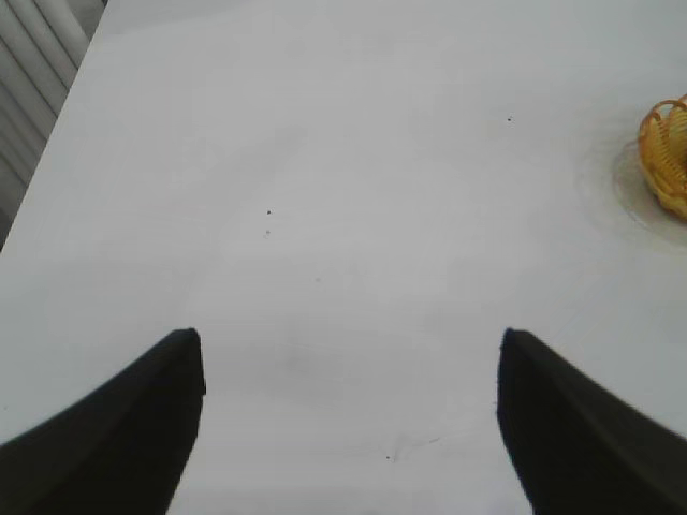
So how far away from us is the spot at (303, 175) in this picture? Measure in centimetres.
45.0 cm
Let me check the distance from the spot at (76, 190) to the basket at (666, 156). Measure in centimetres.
45.4 cm
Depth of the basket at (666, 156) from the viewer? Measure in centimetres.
41.6 cm
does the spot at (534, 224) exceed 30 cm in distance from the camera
yep
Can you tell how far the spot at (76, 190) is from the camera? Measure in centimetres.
44.4 cm
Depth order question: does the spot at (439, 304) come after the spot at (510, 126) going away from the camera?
nope
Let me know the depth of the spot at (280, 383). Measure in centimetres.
35.1 cm
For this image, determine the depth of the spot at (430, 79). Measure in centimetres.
51.5 cm
